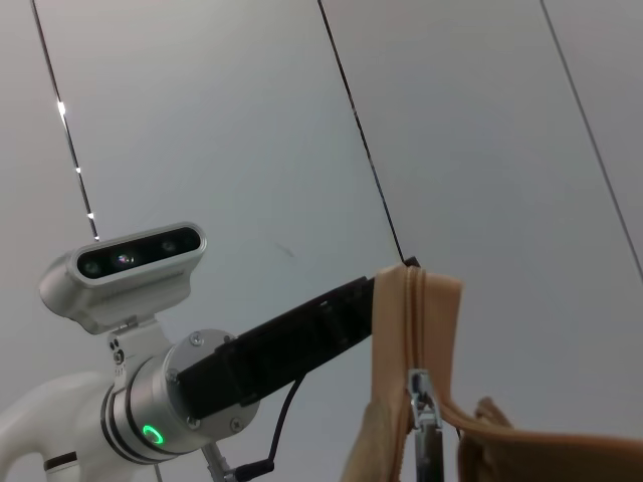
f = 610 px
the spot at pixel (261, 305) camera distance = 0.83 meters
Euclidean distance the spot at pixel (153, 209) to the spot at pixel (173, 16) = 0.28 meters
the spot at pixel (209, 128) camera distance = 0.85 meters
Euclidean the spot at pixel (209, 128)–the spot at pixel (471, 183) = 0.36 meters
depth reading for the spot at pixel (471, 183) = 0.77 meters
camera range to the spot at pixel (153, 209) = 0.80 meters
